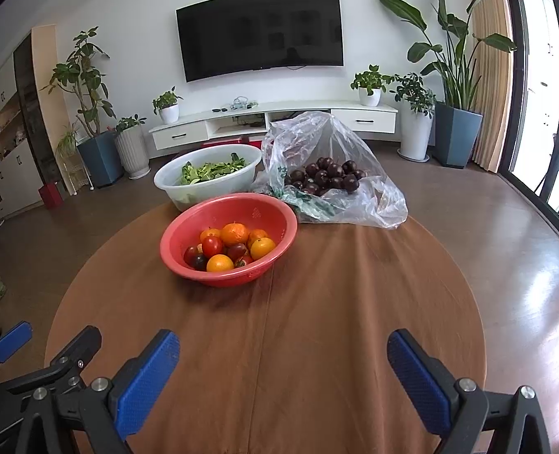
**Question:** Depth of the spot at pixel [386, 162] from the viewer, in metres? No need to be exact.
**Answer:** 1.89 metres

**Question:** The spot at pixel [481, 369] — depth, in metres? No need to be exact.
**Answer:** 0.18 metres

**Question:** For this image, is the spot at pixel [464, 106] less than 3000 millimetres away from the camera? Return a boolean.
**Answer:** True

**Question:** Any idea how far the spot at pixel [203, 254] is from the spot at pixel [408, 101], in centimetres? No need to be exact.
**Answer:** 201 centimetres

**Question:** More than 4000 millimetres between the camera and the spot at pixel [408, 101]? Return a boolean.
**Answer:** False

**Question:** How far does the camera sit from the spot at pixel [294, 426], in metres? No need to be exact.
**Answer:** 0.18 metres

